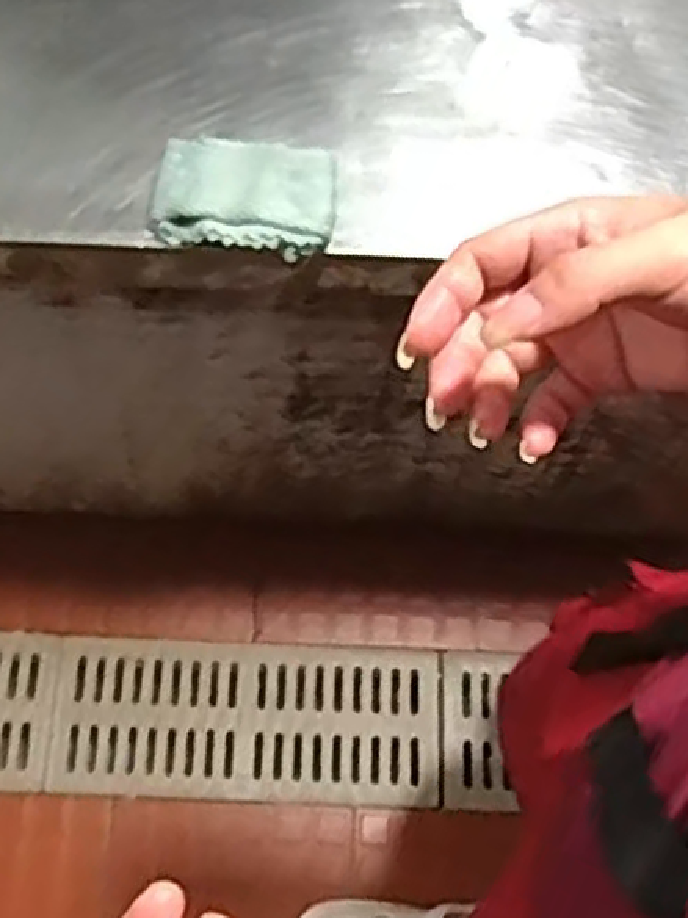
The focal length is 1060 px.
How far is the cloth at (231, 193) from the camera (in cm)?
70.7
